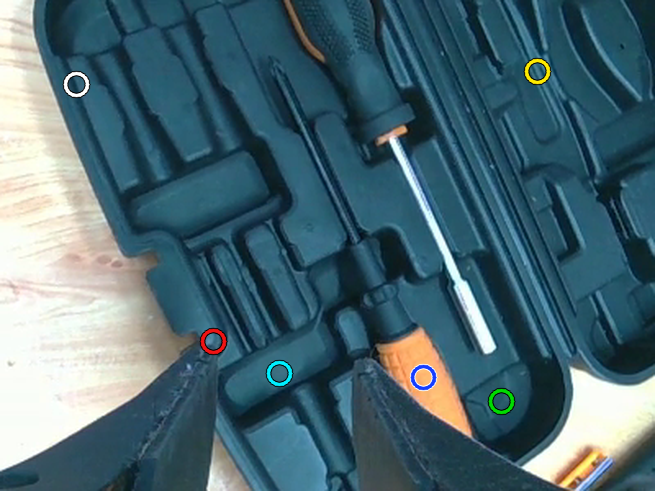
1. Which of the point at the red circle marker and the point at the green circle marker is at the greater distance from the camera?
point at the green circle marker
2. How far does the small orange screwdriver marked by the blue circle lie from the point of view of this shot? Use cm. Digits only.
25.6
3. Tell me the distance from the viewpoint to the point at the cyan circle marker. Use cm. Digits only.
24.6
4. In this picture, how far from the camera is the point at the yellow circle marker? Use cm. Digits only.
31.6
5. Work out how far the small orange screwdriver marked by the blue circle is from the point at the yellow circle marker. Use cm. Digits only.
16.0
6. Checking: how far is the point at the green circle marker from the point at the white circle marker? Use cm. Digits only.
22.1
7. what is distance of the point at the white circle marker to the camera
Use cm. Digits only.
22.8
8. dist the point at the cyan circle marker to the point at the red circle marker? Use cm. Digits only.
3.2
